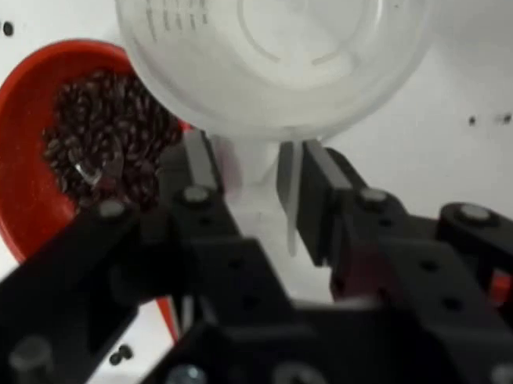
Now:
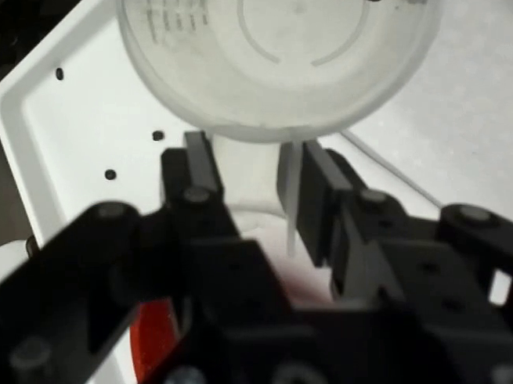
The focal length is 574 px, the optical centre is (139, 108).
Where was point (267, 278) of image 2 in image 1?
on the gripper
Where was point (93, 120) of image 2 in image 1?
out of view
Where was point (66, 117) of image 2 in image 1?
out of view
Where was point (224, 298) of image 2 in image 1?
on the gripper
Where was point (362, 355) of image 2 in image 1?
on the gripper
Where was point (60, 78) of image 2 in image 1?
out of view
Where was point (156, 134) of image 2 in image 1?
out of view
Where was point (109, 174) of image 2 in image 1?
out of view
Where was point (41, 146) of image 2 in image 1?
out of view
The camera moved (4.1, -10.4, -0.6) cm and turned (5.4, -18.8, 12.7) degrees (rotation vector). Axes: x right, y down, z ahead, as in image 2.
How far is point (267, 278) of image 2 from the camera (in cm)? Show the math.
Same point in image 1: it moves with the camera, so can't triangulate
Depth ≈ 9.5 cm
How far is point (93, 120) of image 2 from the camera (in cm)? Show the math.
Same point in image 1: out of view, so can't triangulate
Depth ≈ 49.8 cm
